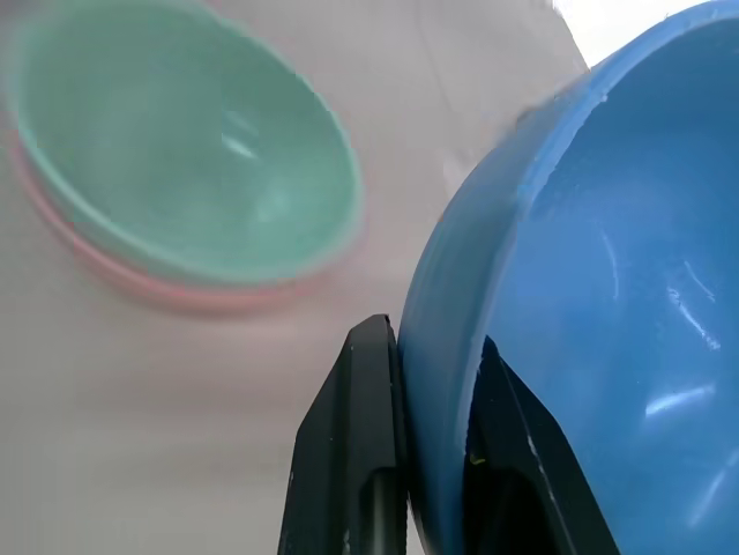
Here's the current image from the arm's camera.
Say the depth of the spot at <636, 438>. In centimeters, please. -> Looks like 14.9 cm.
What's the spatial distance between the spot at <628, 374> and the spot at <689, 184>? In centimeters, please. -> The distance is about 6.1 cm.
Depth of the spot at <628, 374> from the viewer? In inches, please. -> I'd estimate 5.8 in.
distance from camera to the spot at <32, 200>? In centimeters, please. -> About 18.9 cm from the camera.
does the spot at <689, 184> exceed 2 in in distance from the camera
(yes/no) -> yes
